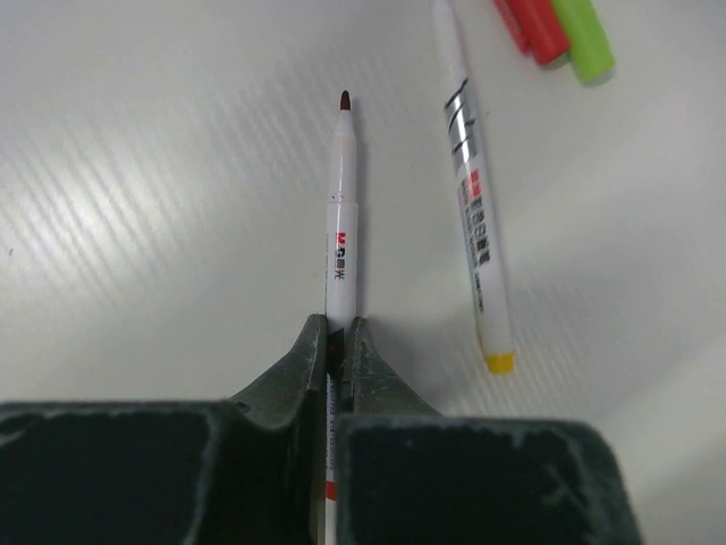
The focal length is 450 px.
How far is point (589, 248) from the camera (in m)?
0.155
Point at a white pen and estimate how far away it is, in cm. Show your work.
Position in the image: (459, 107)
Edge pixels: (457, 188), (489, 183)
Apparent size = √((489 − 457)² + (188 − 183)²) = 32 px
True size ≈ 1.0 cm
Distance = focal length × true size ÷ apparent size = 450 × 1.0 ÷ 32 = 14.1 cm
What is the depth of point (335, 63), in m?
0.145
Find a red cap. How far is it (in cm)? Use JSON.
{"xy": [530, 19], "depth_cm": 14.1}
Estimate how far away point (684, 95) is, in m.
0.153
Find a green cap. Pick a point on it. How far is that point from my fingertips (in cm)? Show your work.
Where the fingertips would meet: at (365, 331), depth ≈ 14.9 cm
Green cap: at (591, 56), depth ≈ 14.3 cm
Ahead = object depth − fingertip depth = 14.3 − 14.9 = -0.6 cm
Right of the fingertips ≈ 7.4 cm
Down from the fingertips ≈ -9.0 cm
Straight-line distance = √(ahead² + right² + down²) = √((-0.6)² + 7.4² + (-9.0)²) = 11.7 cm
